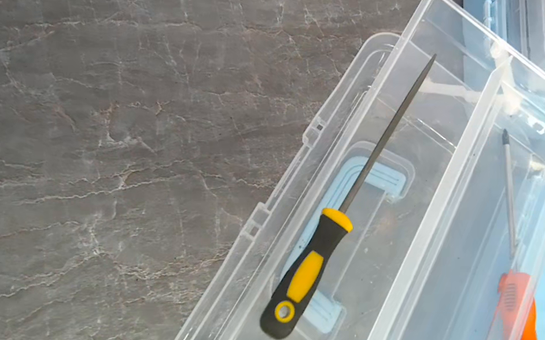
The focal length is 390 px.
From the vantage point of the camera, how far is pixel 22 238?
0.290 meters

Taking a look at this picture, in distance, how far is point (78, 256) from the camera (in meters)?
0.289

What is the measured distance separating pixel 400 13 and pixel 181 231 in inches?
10.68

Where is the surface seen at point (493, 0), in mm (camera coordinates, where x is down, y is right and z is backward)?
(-134, 185, -299)

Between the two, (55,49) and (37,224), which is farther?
(55,49)

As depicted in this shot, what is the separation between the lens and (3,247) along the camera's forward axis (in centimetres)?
28.8

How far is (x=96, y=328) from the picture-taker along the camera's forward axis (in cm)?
27.8

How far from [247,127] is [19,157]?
14.9 cm

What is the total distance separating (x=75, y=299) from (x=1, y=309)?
0.128 feet

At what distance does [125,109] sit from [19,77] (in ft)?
0.224

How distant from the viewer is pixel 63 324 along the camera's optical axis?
27.8cm

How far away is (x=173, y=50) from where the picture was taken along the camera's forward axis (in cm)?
33.5

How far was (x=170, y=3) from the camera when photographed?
13.60 inches

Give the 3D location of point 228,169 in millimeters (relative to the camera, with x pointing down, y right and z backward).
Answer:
(0, -29, -312)

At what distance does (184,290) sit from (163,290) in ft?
0.043

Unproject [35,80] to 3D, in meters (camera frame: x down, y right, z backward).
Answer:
(-0.057, -0.159, -0.319)

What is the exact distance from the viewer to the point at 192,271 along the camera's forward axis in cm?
29.0

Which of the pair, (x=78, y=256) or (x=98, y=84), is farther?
(x=98, y=84)

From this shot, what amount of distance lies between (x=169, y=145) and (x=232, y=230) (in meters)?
0.075

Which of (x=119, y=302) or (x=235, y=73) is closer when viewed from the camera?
(x=119, y=302)

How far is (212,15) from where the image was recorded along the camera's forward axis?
13.62 inches
